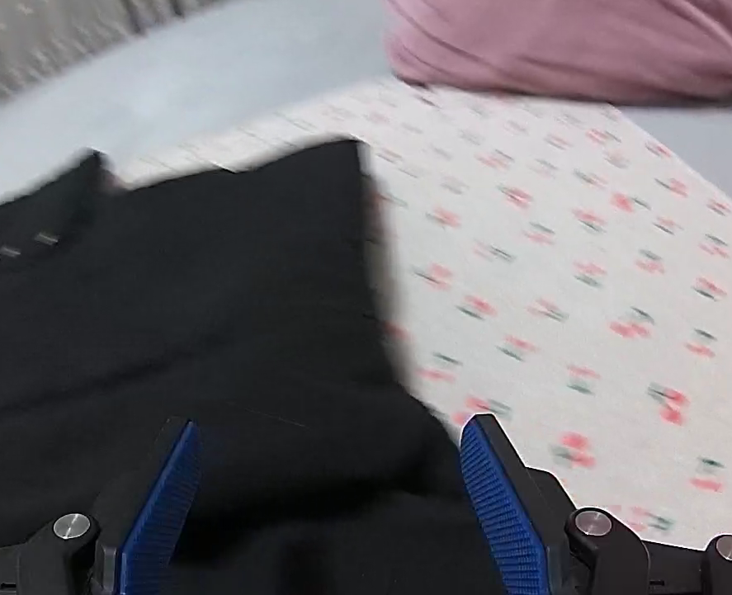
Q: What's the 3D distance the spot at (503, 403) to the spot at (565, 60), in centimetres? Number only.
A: 26.7
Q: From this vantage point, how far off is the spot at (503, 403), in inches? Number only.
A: 7.5
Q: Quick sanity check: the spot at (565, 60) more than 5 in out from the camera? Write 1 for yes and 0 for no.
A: 1
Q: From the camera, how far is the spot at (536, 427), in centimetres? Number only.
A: 18.0
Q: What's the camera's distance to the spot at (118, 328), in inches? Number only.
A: 8.9
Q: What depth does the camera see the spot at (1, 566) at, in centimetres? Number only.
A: 6.2
